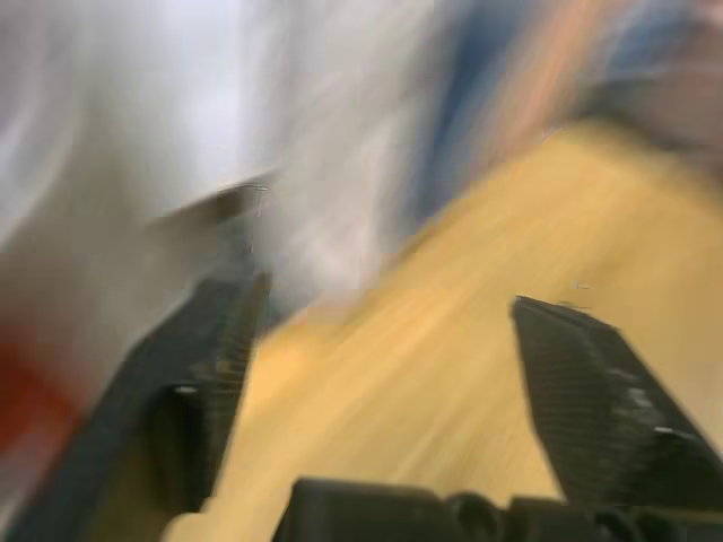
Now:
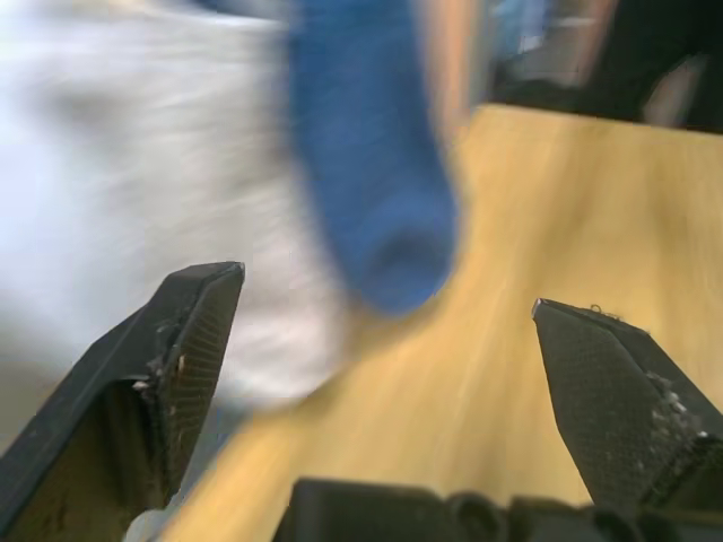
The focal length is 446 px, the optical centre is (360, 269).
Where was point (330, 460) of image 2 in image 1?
[348, 353]
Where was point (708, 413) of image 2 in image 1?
on the gripper
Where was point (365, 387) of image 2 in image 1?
[398, 305]
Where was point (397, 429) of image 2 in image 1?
[415, 350]
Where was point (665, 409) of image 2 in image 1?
on the gripper
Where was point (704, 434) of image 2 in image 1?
on the gripper
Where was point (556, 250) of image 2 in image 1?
[617, 253]
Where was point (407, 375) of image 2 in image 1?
[439, 309]
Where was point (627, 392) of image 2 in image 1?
on the gripper
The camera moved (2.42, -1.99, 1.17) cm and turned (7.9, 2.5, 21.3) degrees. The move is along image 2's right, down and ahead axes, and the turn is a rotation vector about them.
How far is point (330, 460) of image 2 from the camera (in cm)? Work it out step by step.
Match in image 1: (348, 353)
Lens distortion: small
Corrected for the turn = (348, 353) rotated by (-7.9, -2.5, -21.3) degrees = (372, 420)
Shift in x = 372 - 330 = 42 px
Pixels from centre = 372 - 360 = 12 px
Depth = (focal length * move right - pixels from centre * move ahead) / shift = (446 * 2.42 - 12 * 1.17) / 42 = (1079.32 - 14.04) / 42 = 1065.28 / 42 = 25.4 cm
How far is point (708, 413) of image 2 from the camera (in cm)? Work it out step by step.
Match in image 1: it moves with the camera, so can't triangulate
Depth: about 6.1 cm
